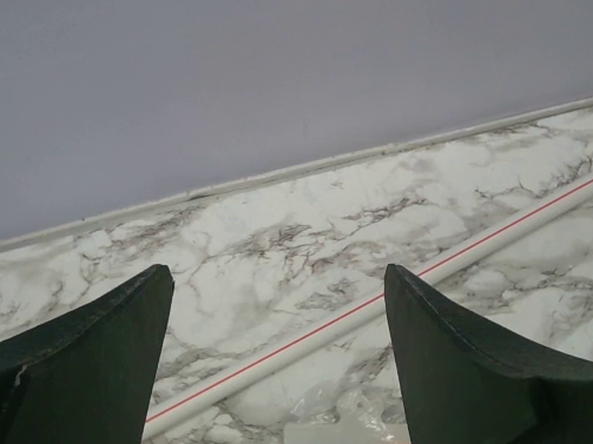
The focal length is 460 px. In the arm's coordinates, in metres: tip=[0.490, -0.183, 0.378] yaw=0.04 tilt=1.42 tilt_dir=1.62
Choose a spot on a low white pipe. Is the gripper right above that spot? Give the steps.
Low white pipe: pixel (275, 356)
Going straight down, the gripper lands at: (325, 423)
Error right in the image ≈ -0.049 m
Error up in the image ≈ 0.062 m
Image right, in the arm's axes = (cos(yaw), sin(yaw)) = (cos(0.04), sin(0.04)) = (0.999, 0.040)
Image up, in the arm's axes = (-sin(yaw), cos(yaw)) = (-0.040, 0.999)
Move = error right × image right + error up × image up = -0.049 × (0.999, 0.040) + 0.062 × (-0.040, 0.999) = (-0.051, 0.060) m
Goal = tip + move = (0.490, -0.183) + (-0.051, 0.060) = (0.439, -0.123) m
Distance to move = √((-0.051)² + 0.060²) = 0.079 m
Lined up (within 0.02 m)? 0.079 ≥ 0.02, so no
